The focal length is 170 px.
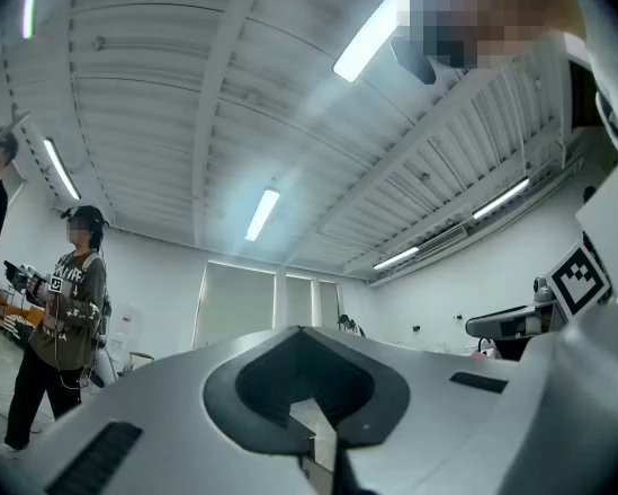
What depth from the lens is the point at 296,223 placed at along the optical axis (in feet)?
9.418

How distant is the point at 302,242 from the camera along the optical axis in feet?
10.593

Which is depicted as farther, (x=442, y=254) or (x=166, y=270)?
(x=442, y=254)

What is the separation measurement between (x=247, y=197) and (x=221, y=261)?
178.6cm

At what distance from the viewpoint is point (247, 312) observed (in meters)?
3.231

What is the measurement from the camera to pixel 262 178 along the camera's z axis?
1975mm

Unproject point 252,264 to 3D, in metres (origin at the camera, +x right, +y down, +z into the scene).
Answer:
(-1.273, 0.388, 3.708)

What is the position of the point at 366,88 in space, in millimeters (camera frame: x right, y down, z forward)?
(517, -1392, 1109)

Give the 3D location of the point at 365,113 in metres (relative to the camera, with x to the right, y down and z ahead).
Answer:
(0.548, -1.278, 1.318)

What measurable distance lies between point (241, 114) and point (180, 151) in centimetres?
86.4

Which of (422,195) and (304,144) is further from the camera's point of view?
(422,195)

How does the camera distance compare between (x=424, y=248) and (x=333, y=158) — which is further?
(x=424, y=248)

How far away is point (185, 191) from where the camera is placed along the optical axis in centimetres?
198.6

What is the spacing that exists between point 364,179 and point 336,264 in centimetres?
287.4

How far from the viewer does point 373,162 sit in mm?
1836

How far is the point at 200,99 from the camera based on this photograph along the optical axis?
3.048 ft

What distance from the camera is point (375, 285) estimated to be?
16.491ft

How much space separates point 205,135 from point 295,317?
3.702 meters

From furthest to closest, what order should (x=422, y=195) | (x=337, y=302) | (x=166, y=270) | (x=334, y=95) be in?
(x=337, y=302), (x=166, y=270), (x=422, y=195), (x=334, y=95)

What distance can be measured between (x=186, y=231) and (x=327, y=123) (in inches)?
120.58

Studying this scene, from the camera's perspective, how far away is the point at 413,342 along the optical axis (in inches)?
148.25

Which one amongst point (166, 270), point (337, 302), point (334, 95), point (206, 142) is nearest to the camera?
point (334, 95)

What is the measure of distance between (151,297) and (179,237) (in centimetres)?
123.4
